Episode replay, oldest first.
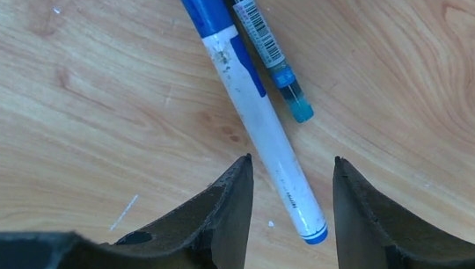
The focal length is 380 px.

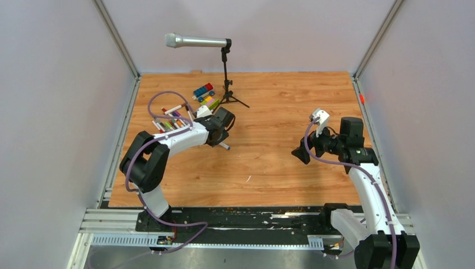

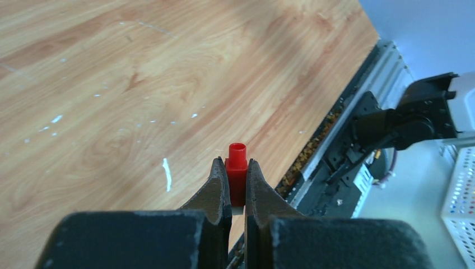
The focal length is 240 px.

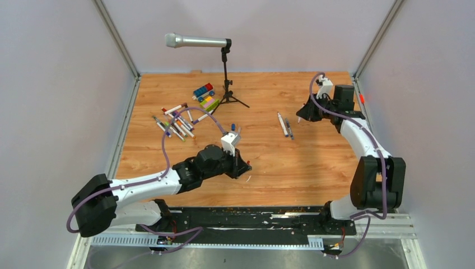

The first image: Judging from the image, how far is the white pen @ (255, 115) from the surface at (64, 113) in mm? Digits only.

80

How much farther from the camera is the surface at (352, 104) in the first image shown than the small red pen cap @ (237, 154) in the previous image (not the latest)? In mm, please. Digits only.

56

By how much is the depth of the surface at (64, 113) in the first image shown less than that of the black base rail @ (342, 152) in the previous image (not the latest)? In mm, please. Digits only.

222

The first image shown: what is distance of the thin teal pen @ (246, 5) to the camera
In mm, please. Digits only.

154

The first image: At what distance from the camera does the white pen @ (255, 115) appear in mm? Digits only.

164

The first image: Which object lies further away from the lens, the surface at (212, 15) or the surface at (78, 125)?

surface at (78, 125)

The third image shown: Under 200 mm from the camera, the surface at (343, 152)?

no

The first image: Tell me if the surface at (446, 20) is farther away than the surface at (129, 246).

yes

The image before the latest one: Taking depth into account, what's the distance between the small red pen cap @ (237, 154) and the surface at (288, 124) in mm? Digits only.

235

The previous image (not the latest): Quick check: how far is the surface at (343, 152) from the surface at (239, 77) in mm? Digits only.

213

